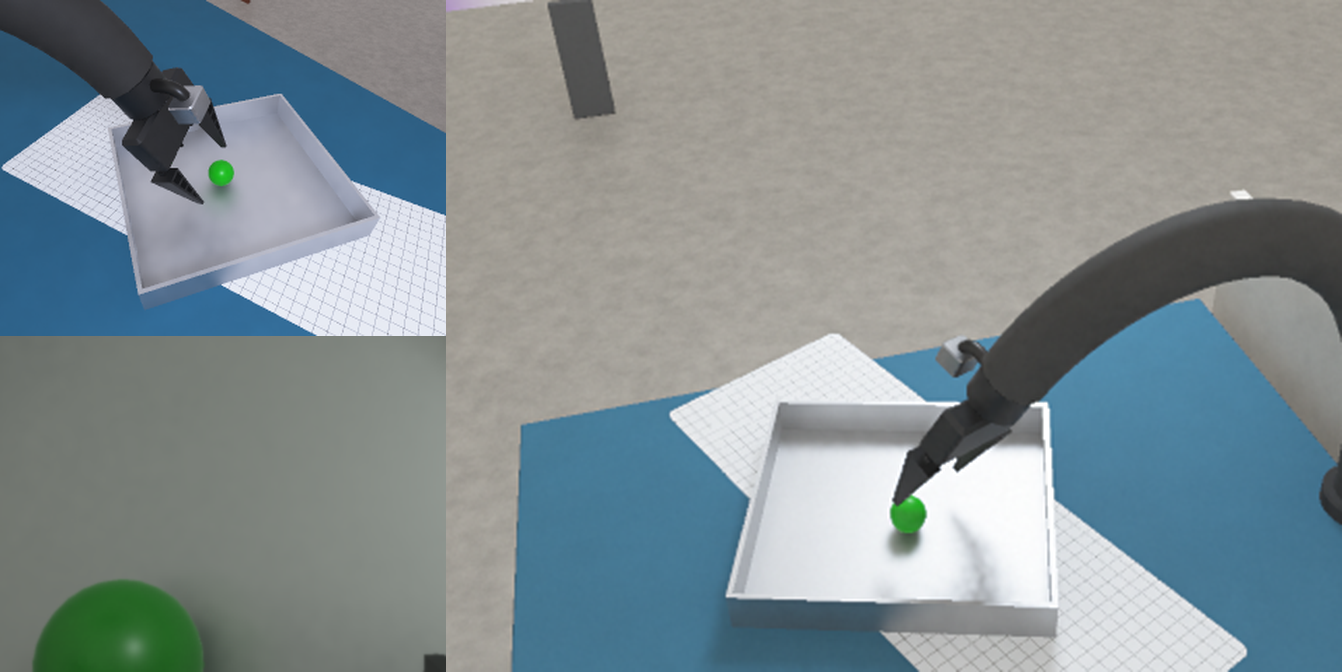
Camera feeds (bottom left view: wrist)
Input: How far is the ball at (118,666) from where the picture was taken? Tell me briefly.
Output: The ball at (118,666) sits about 14.7 centimeters away.
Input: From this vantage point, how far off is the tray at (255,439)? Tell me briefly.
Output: Looks like 19.4 centimeters.
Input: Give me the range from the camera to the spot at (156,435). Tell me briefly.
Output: Around 20.3 centimeters.
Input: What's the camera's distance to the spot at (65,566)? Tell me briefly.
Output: 19.9 centimeters.
